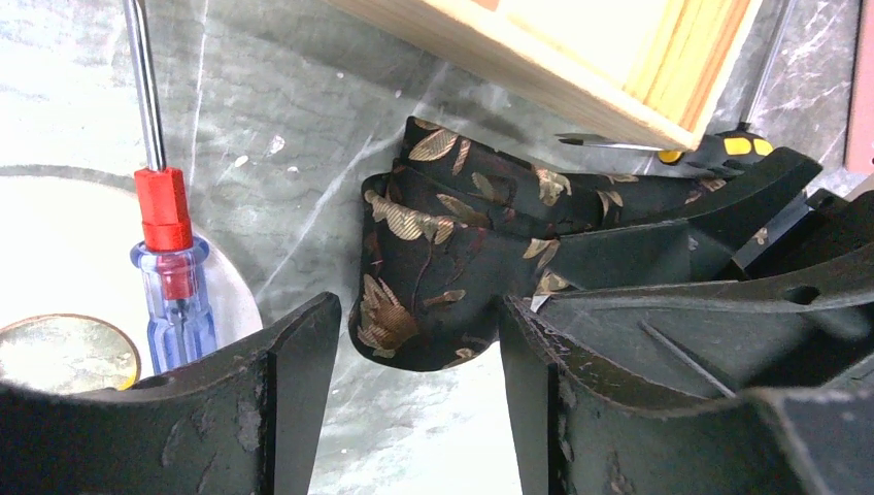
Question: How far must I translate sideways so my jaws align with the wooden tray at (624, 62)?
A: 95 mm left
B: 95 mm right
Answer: B

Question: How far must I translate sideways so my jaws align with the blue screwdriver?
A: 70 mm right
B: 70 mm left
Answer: B

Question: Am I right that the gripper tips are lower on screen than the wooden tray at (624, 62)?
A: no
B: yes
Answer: B

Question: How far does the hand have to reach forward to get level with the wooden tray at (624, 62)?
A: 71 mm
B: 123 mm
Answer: B

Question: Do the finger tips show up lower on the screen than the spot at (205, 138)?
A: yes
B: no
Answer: A

